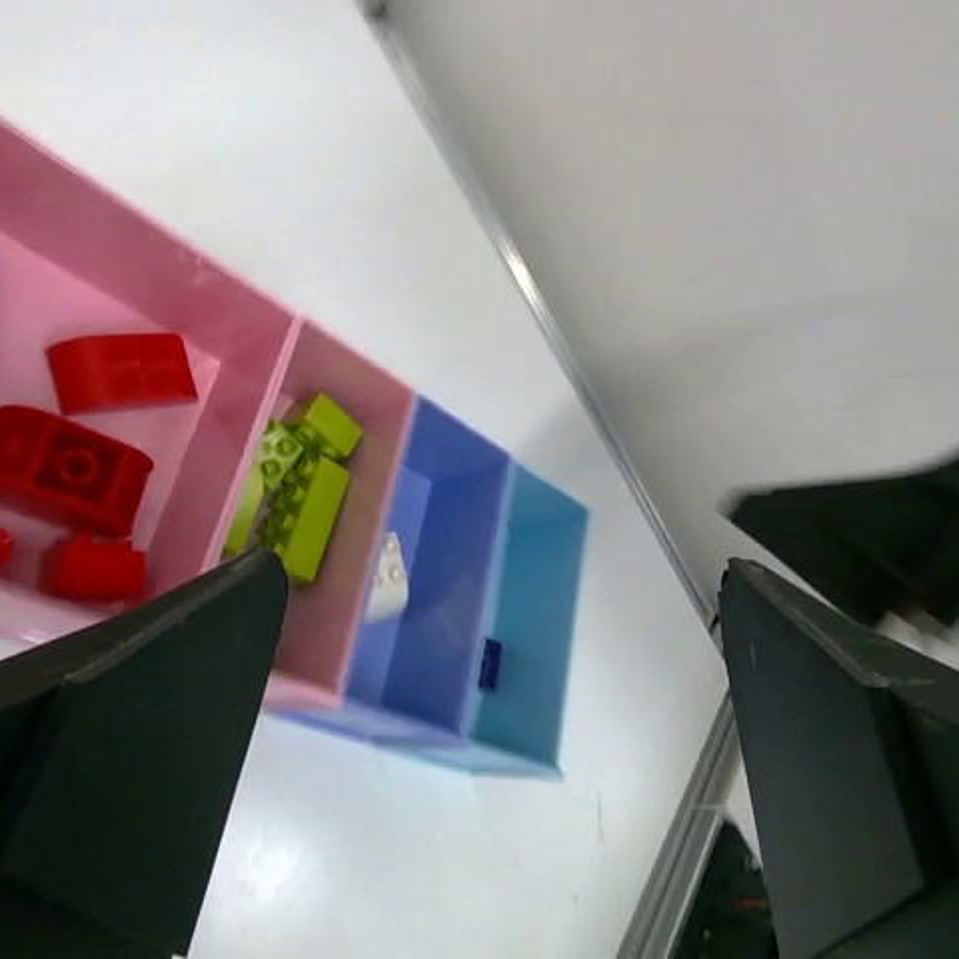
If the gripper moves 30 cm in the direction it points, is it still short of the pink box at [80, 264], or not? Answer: Nope.
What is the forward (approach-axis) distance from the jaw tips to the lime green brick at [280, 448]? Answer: Approx. 17.9 cm.
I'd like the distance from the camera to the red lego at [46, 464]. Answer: 29.7 cm or so.
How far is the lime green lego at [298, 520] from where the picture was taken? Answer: It's roughly 38.0 cm from the lens.
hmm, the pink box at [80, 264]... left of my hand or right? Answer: Pretty sure it's left.
